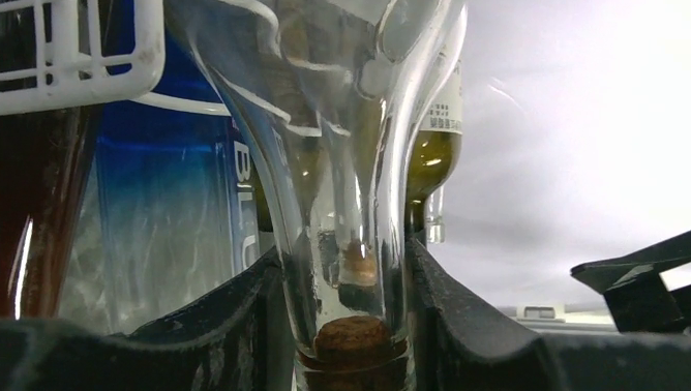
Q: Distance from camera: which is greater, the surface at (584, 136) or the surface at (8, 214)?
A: The surface at (584, 136).
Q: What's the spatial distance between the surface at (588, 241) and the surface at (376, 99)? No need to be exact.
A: Roughly 826 millimetres.
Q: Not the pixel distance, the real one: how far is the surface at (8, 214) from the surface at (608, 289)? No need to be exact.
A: Roughly 403 millimetres.
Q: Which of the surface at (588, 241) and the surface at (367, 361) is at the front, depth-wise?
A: The surface at (367, 361).
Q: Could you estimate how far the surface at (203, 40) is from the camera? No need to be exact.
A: Roughly 99 millimetres.
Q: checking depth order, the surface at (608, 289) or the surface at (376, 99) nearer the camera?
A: The surface at (376, 99).
